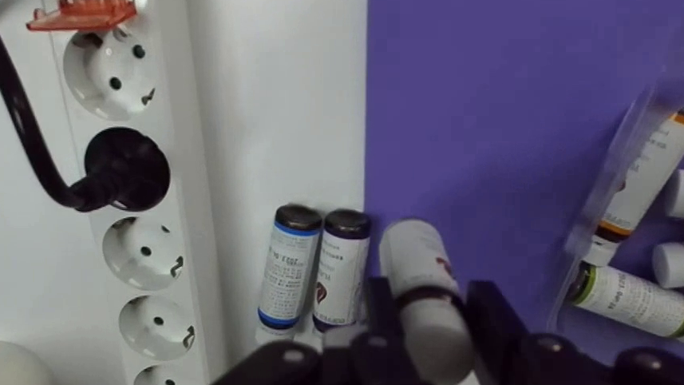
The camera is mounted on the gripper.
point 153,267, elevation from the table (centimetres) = 2.4
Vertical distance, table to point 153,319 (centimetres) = 2.3
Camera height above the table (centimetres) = 28.5
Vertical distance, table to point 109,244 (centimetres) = 3.4
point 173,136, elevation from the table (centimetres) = 3.9
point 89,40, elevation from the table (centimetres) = 2.5
